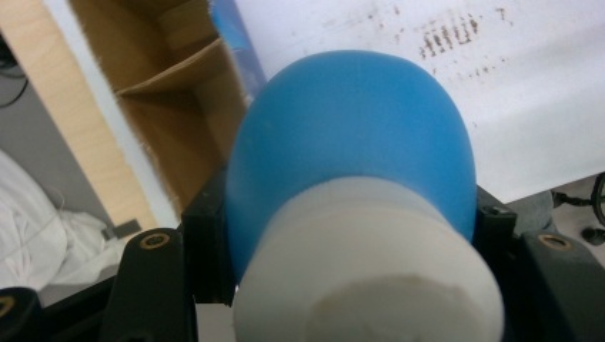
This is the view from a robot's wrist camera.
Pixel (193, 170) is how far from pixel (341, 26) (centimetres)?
24.5 cm
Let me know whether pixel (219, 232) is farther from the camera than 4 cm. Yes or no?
Yes
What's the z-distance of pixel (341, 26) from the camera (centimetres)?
37.6 cm
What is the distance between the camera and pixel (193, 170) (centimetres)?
32.5 cm
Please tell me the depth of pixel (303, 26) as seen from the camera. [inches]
14.9 in
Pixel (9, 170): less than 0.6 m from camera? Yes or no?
No
